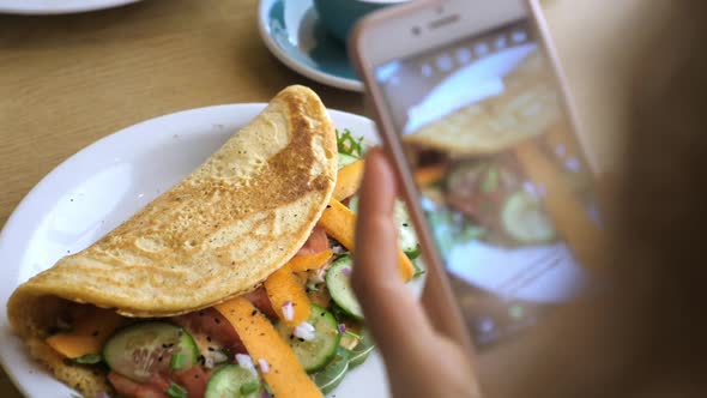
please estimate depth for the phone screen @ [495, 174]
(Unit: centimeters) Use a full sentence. The distance between the lens and the phone screen @ [495, 174] is 42.5 cm.
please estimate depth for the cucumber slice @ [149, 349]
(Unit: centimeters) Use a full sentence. The distance between the lens and the cucumber slice @ [149, 349] is 54.8 cm.
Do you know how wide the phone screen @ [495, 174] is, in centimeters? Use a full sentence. To fit around the phone screen @ [495, 174], the fingers should spread 6.0 cm.
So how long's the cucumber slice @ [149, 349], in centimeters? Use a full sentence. The longest measurement of the cucumber slice @ [149, 349] is around 4.3 cm.
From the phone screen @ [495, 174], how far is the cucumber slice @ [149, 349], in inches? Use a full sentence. Between the phone screen @ [495, 174] and the cucumber slice @ [149, 349], the distance is 8.1 in.
